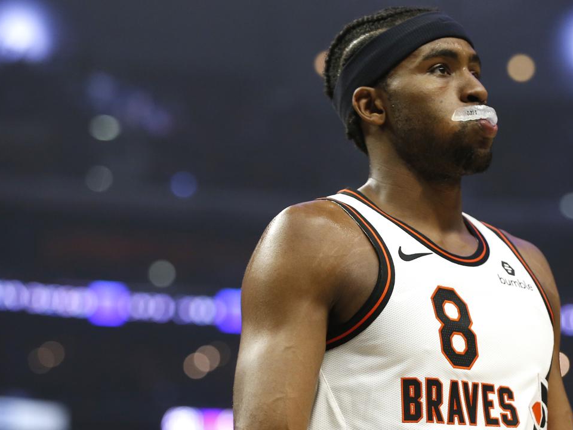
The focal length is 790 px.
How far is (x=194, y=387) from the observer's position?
15901 millimetres

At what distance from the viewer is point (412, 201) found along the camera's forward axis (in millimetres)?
2119

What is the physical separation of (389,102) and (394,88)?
41 millimetres

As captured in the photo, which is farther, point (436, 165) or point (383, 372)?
point (436, 165)

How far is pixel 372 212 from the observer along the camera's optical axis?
6.63 feet

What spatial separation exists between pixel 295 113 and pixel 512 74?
3.91 m

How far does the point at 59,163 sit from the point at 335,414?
14135 mm

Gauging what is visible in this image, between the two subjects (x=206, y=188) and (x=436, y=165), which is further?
(x=206, y=188)

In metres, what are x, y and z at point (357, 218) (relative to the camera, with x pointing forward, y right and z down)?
(1.96, 0.18, 0.01)

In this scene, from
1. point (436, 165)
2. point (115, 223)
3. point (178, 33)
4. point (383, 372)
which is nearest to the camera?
point (383, 372)

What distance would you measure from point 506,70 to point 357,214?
12.5m

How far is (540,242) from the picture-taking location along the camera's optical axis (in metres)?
16.2

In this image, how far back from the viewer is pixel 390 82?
216 cm

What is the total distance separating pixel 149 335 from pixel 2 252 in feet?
10.6

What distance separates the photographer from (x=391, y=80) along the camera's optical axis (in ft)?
7.10

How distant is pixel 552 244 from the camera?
16.1 metres

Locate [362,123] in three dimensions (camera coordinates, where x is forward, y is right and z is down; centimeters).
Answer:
(230, 22, -26)

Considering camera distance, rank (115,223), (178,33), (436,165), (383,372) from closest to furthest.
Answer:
(383,372), (436,165), (178,33), (115,223)

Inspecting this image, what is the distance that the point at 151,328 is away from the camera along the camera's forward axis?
15.9 meters

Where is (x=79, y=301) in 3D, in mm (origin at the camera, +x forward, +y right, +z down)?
(15128, -3913, 1633)

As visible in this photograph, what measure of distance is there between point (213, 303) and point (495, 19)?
7441mm

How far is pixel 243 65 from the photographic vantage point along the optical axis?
13827 mm
